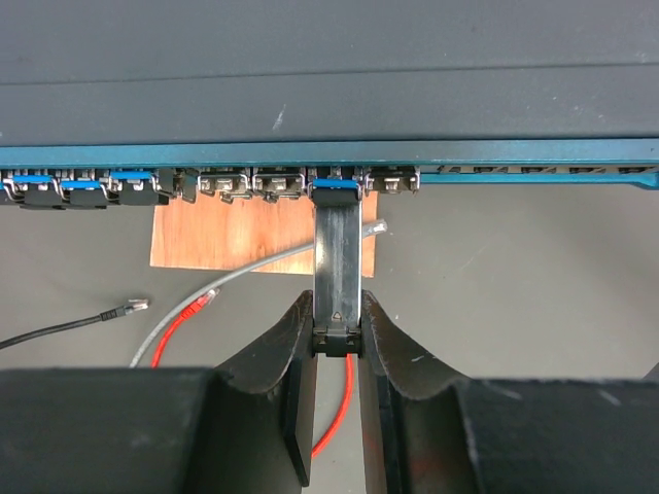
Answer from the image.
Prompt: camera to pixel 481,187 distance pls
(a) 6.9in
(b) 72.5in
(c) 15.2in
(d) 33.2in
Response: c

Prompt: How far is pixel 249,113 from where the picture was taken?
(a) 3.7in
(b) 6.5in
Response: a

Prompt: Estimate the camera's range to pixel 358,438.
(a) 27.9in
(b) 14.9in
Response: b

Prompt: Find the distance between pixel 419,191 and the camera.
(a) 15.5in
(b) 8.5in
Response: a

